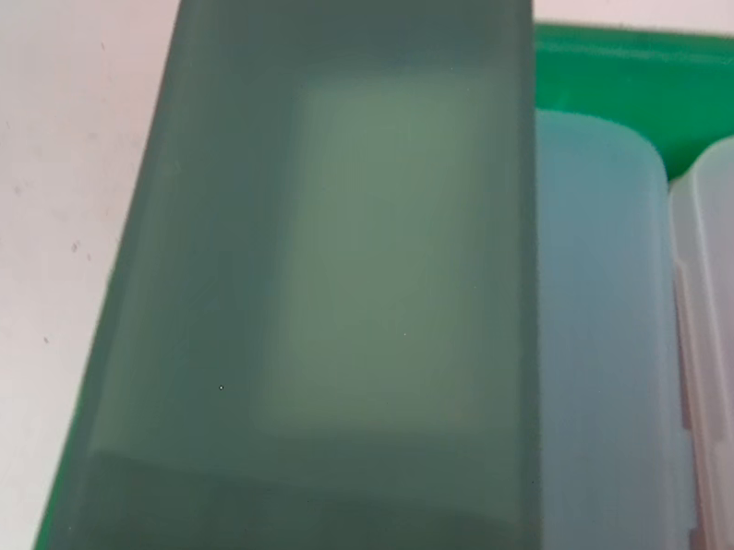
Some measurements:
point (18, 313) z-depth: 232 millimeters
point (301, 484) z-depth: 95 millimeters
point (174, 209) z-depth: 109 millimeters
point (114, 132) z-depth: 272 millimeters
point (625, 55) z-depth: 208 millimeters
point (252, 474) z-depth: 94 millimeters
